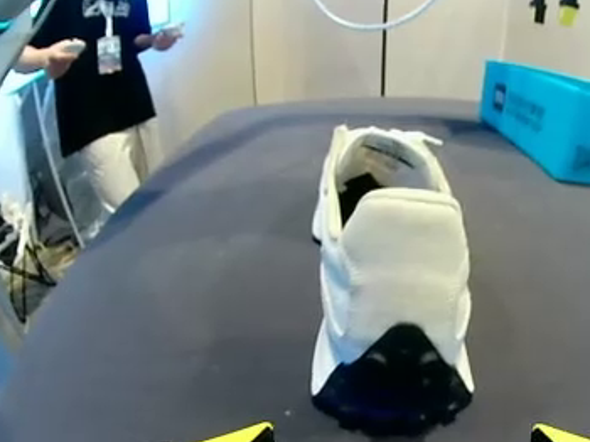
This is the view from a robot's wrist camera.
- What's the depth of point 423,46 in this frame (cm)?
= 152.3
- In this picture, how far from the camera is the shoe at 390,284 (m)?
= 0.125
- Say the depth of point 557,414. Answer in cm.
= 13.6
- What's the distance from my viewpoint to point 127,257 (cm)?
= 36.9
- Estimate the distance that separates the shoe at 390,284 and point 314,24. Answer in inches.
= 72.5
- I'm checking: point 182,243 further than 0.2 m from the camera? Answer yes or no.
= Yes
